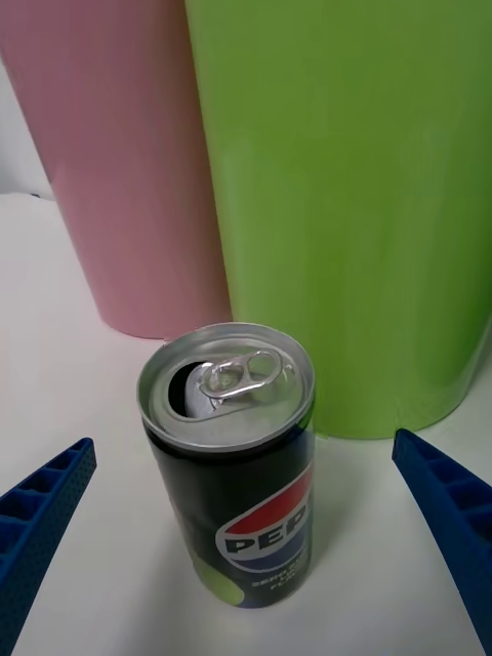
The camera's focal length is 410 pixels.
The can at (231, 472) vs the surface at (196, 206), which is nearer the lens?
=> can at (231, 472)
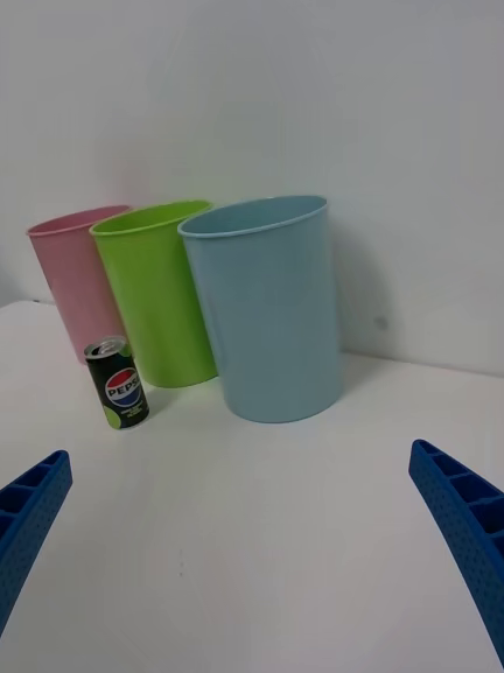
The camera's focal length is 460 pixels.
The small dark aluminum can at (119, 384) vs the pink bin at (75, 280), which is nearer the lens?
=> small dark aluminum can
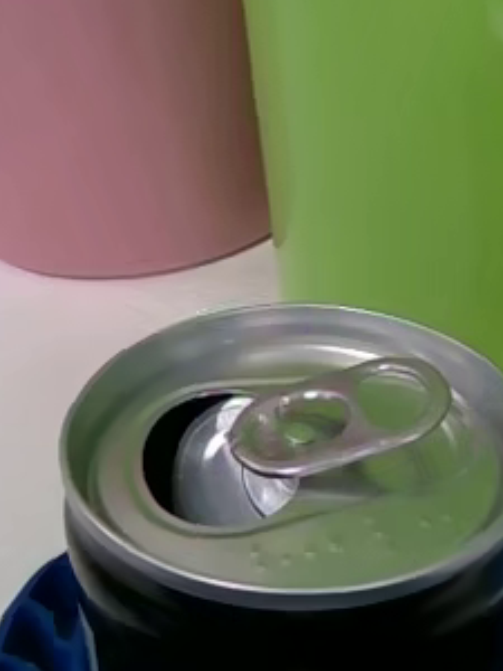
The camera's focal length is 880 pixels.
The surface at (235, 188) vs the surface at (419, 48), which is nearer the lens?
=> surface at (419, 48)
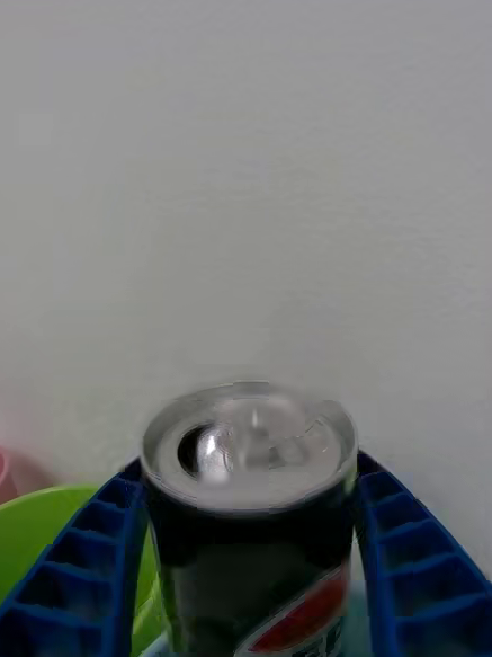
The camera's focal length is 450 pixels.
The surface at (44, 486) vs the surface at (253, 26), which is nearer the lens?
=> surface at (253, 26)
